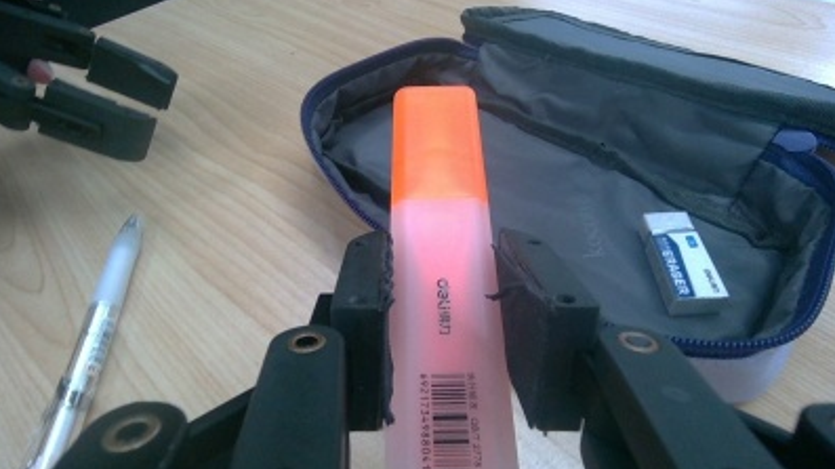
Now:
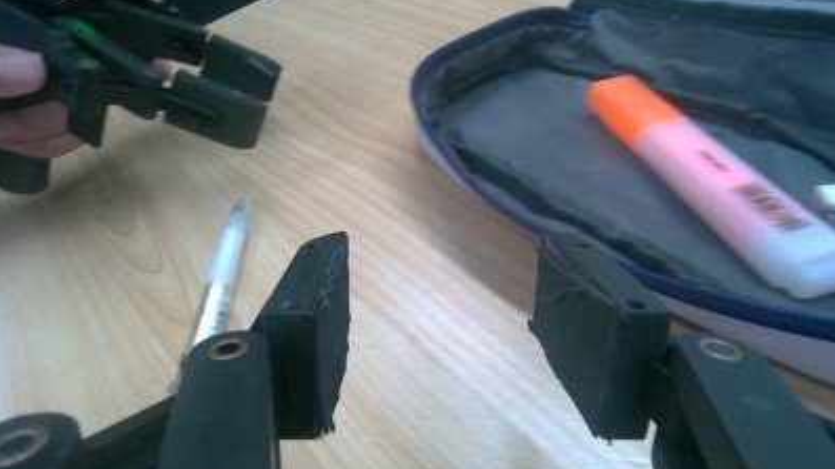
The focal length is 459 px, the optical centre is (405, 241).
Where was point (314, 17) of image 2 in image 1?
[222, 24]
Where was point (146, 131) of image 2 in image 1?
[28, 139]
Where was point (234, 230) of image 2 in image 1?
[124, 247]
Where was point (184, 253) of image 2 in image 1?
[69, 271]
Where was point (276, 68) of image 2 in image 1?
[173, 77]
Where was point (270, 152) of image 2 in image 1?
[167, 166]
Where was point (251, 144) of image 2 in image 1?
[141, 157]
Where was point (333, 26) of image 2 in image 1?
[241, 35]
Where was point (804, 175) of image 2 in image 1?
[638, 203]
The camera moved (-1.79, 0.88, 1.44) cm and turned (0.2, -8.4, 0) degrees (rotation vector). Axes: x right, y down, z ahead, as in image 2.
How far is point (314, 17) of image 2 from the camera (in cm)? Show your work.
In image 1: (222, 24)
Lens distortion: small
Without the rotation = (222, 24) rotated by (-0.2, 8.4, 0) degrees = (296, 36)
Parallax in y = 36 - 17 = 19 px
Pixels from centre = 36 - 241 = -205 px
Depth = (focal length * move down - pixels from centre * move ahead) / parallax = (459 * 0.88 - (-205) * 1.44) / 19 = (403.92 - (-295.2)) / 19 = 699.12 / 19 = 36.8 cm
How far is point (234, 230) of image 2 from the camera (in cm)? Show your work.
In image 1: (124, 247)
Lens distortion: small
Without the rotation = (124, 247) rotated by (-0.2, 8.4, 0) degrees = (209, 248)
Parallax in x = 209 - 234 = -25 px
Pixels from centre = 209 - 405 = -196 px
Depth = (focal length * move right - pixels from centre * move ahead) / parallax = (459 * (-1.79) - (-196) * 1.44) / (-25) = (-821.61 - (-282.24)) / (-25) = -539.37 / (-25) = 21.6 cm
